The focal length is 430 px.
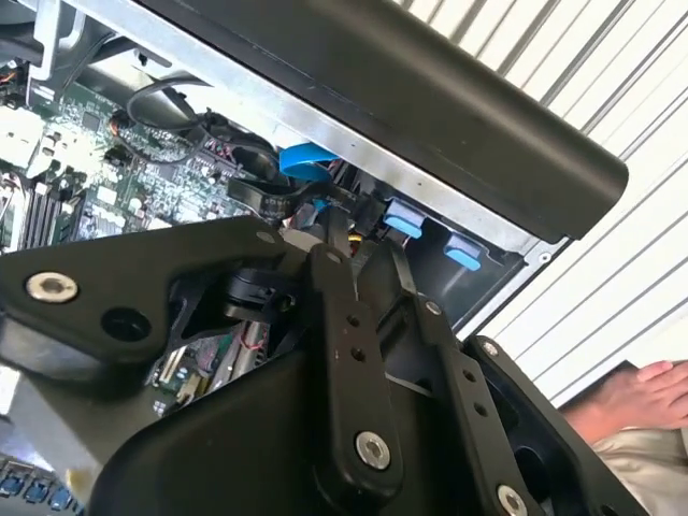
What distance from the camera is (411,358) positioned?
109 millimetres

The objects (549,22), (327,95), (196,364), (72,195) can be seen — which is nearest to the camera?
(327,95)

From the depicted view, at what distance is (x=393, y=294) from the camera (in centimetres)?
12.9

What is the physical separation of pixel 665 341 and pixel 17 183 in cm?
63.2

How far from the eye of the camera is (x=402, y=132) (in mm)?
145

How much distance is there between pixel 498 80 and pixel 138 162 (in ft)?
0.873

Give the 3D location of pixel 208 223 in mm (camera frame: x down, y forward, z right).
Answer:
(-8, 101, -32)

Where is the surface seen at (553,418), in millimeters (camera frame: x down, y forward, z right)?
(37, 97, 48)

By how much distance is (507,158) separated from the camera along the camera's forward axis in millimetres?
149

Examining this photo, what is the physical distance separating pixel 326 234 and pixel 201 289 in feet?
0.168

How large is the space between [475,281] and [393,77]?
0.114 meters

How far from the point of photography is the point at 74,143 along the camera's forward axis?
0.308 m

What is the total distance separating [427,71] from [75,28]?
12.8 centimetres

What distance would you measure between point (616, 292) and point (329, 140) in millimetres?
364

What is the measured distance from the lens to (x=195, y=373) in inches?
17.04

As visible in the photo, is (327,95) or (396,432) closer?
(396,432)

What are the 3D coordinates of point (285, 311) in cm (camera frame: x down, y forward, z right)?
(1.4, 11.3, -1.5)

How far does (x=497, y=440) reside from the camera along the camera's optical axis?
0.079 m

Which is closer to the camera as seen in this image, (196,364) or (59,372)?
(59,372)

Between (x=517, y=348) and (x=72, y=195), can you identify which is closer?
(x=72, y=195)

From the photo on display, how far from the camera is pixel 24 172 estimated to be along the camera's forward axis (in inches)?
12.67

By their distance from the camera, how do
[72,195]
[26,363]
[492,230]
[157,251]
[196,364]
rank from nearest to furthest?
[26,363] → [157,251] → [492,230] → [72,195] → [196,364]

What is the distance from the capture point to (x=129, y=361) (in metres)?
0.063
